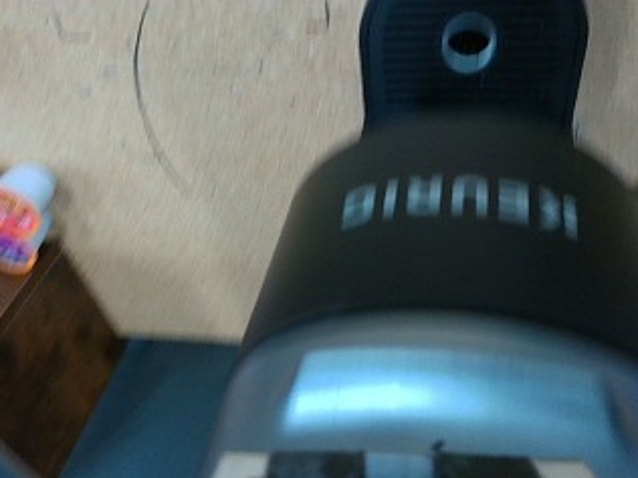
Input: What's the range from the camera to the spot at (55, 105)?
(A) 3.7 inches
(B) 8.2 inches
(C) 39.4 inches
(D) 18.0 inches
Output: (D)
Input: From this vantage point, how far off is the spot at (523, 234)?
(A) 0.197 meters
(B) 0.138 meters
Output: (B)
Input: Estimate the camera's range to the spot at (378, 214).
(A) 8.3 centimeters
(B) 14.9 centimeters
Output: (B)
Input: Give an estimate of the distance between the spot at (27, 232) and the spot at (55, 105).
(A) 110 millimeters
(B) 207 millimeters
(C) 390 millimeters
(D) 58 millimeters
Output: (A)
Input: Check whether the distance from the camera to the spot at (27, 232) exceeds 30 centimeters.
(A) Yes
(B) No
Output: (A)
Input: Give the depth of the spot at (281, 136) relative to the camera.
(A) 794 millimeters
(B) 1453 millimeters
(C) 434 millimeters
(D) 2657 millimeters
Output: (C)
